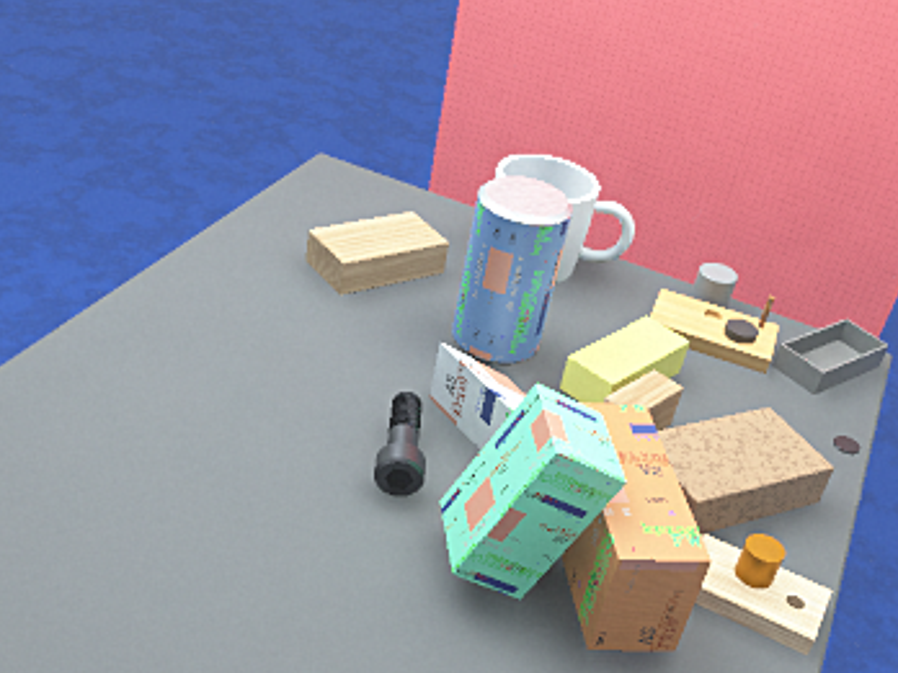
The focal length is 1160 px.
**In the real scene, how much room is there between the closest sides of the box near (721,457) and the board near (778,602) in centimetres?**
Roughly 1.0 centimeters

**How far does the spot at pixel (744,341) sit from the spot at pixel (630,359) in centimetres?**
Roughly 12.4 centimeters

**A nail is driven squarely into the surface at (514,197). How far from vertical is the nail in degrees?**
Roughly 1 deg

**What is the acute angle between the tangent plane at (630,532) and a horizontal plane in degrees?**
Roughly 0 deg

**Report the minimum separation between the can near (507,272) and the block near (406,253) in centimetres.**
Roughly 6.3 centimeters

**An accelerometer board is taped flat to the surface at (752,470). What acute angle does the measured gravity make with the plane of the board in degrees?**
Roughly 90 deg

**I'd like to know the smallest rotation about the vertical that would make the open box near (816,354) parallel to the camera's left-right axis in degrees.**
Roughly 38 deg

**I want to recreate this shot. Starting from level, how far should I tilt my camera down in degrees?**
Roughly 33 deg

